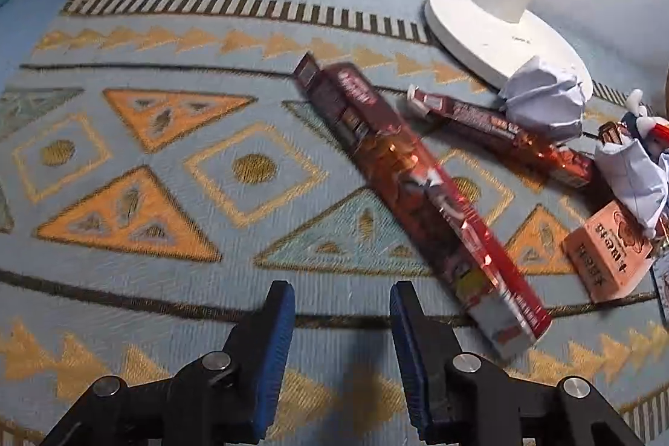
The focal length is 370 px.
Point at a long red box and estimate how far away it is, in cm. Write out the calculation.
Position in the image: (416, 192)
Opposite edges: (394, 218), (448, 177)
Apparent size = √((448 - 394)² + (218 - 177)²) = 68 px
Real size ≈ 2.9 cm
Depth = focal length × real size / apparent size = 370 × 2.9 / 68 = 15.8 cm
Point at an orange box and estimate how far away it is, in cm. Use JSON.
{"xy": [607, 249], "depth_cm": 15.1}
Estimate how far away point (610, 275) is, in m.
0.146
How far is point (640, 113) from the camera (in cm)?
21.9
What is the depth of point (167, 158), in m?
0.153
